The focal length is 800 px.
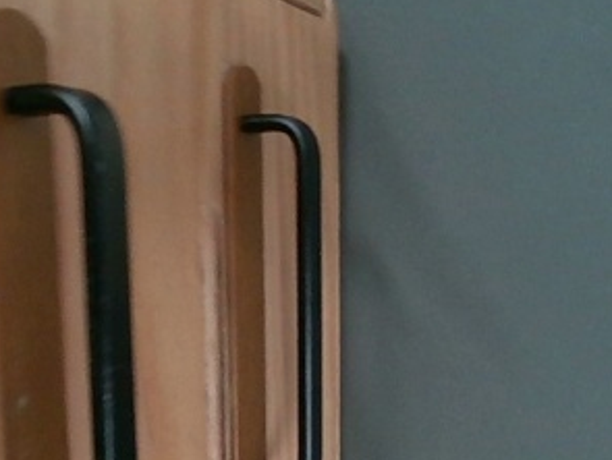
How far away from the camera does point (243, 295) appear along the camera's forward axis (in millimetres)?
347

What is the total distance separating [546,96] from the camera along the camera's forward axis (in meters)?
0.427

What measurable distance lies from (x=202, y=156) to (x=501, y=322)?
204 millimetres

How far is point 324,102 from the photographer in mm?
442

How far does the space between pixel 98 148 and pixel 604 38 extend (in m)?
0.301

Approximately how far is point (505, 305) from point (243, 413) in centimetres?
16.5

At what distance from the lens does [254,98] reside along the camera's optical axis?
1.184 ft

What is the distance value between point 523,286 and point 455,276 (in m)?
0.035

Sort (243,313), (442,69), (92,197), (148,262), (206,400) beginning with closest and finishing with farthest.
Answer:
(92,197) < (148,262) < (206,400) < (243,313) < (442,69)

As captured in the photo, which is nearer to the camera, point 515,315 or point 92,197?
point 92,197

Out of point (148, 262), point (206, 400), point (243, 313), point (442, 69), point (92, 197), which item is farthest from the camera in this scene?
point (442, 69)

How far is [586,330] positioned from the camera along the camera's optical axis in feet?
1.391

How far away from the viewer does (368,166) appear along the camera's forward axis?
464mm

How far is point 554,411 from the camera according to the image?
0.431 m

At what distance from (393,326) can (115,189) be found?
0.287 meters

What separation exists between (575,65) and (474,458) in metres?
0.210

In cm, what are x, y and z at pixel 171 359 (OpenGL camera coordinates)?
(-5.0, -4.8, -28.8)

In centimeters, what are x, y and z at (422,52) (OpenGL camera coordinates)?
(5.9, 9.3, -45.0)

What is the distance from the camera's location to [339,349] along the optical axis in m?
0.465

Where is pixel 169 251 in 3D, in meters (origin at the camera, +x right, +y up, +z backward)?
(-0.050, -0.008, -0.290)

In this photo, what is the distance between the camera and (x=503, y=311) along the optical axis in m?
0.439

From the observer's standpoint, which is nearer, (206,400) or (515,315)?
(206,400)

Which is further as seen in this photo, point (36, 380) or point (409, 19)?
point (409, 19)
